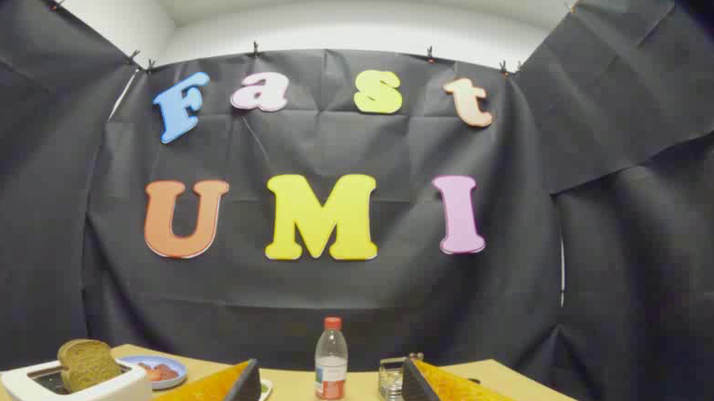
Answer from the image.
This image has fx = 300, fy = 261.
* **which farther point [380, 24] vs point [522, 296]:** Point [380, 24]
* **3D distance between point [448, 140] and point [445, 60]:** 54.8cm
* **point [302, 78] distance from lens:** 112.3cm
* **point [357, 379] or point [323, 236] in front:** Point [357, 379]
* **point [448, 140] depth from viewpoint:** 109.1cm
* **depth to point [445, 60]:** 124.2cm
